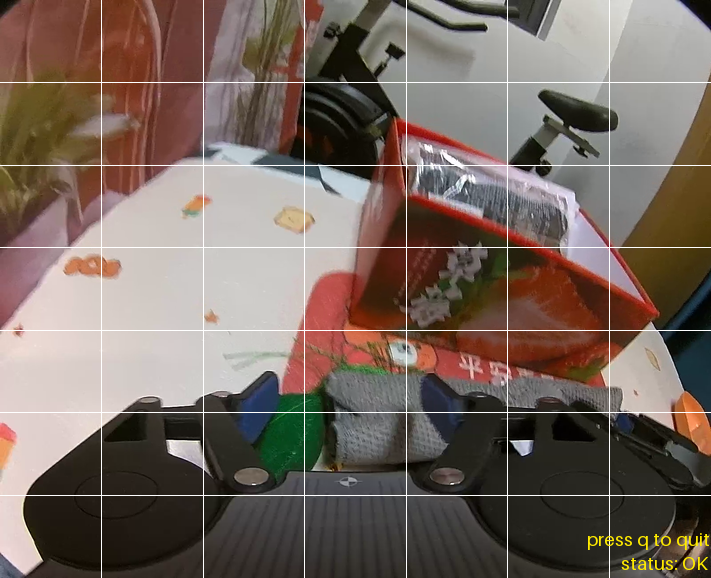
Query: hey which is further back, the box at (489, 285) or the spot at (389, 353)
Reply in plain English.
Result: My answer is the spot at (389, 353).
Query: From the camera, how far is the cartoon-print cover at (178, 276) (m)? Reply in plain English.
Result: Roughly 0.259 m.
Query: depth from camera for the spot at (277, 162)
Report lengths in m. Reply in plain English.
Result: It's about 0.469 m away.
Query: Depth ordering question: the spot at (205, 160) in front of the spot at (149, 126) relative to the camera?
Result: no
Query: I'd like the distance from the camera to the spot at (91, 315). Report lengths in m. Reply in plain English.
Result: Estimated at 0.204 m.
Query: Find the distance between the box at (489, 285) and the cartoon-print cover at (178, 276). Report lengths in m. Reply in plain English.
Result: Estimated: 0.253 m.
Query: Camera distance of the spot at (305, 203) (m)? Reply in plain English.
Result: I'd say 0.393 m.
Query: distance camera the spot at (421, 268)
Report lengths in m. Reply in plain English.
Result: That's 0.230 m.
